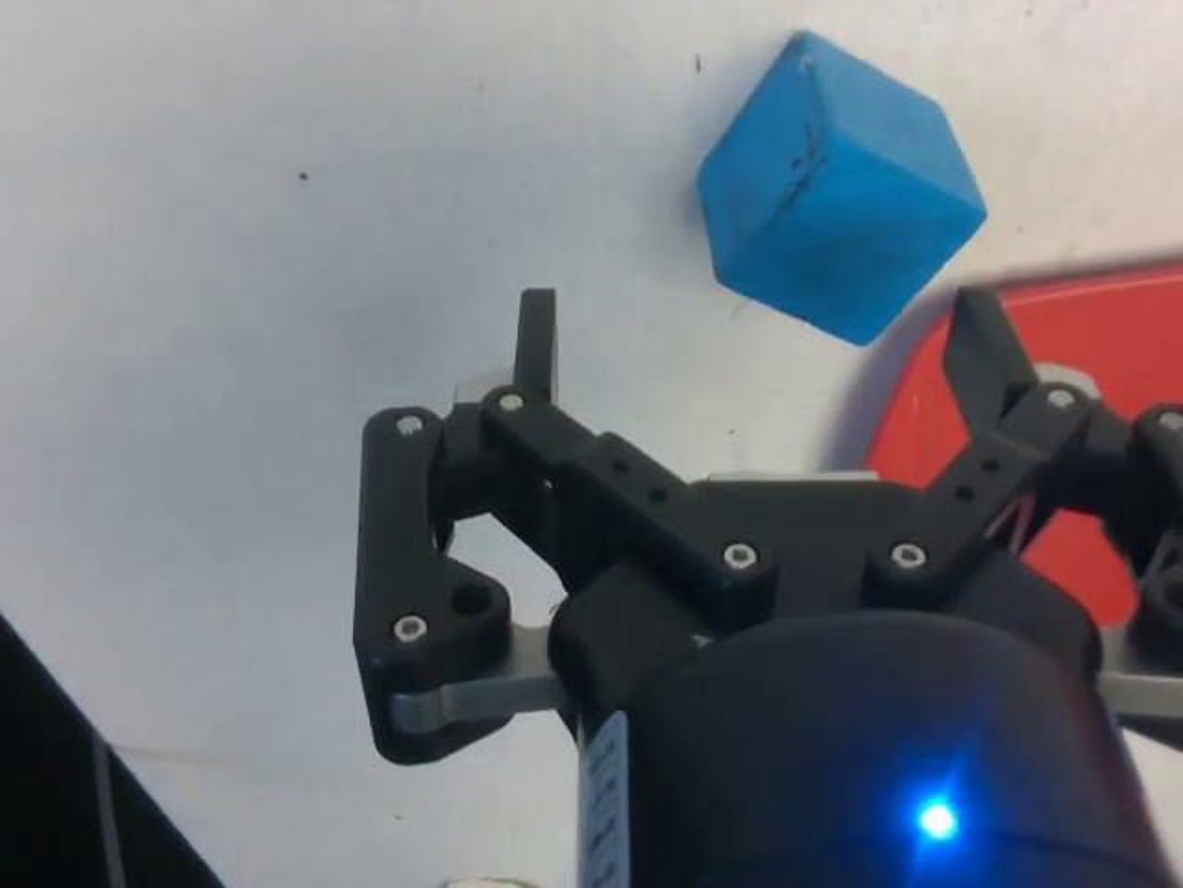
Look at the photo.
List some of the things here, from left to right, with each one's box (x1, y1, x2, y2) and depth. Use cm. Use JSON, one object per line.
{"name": "blue cube", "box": [699, 31, 985, 344], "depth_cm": 26.3}
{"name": "red plastic tray", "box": [869, 265, 1183, 625], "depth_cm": 36.7}

